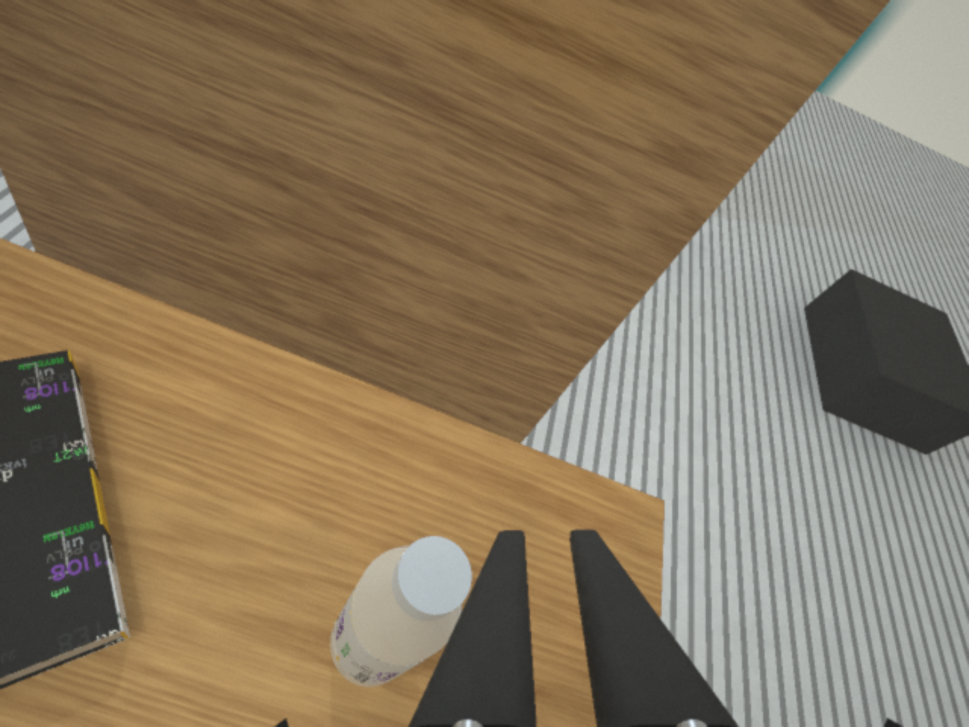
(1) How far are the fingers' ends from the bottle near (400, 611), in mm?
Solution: 111 mm
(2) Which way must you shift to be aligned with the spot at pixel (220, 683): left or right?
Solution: left
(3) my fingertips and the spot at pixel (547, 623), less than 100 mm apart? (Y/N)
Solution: N
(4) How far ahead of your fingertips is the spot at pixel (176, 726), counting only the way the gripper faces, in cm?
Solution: 6.2 cm
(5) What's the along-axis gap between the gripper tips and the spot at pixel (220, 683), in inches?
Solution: 3.2 in
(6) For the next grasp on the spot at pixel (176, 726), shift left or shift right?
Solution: left
